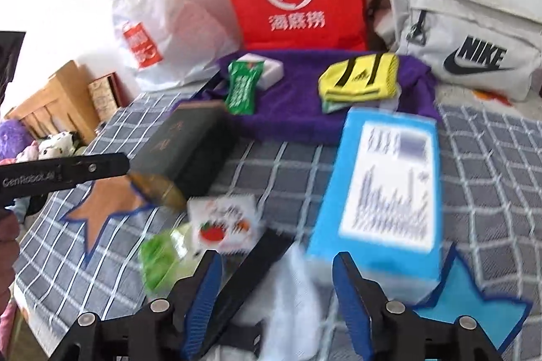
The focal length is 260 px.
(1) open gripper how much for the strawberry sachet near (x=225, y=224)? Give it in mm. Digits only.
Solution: 67
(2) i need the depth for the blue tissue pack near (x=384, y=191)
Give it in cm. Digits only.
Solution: 17.1
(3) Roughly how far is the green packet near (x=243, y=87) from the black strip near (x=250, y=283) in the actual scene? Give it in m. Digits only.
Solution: 0.282
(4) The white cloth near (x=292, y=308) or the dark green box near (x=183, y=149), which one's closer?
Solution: white cloth
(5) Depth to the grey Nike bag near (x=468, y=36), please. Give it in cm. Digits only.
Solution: 26.1
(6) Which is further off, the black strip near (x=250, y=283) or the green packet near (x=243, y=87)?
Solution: green packet
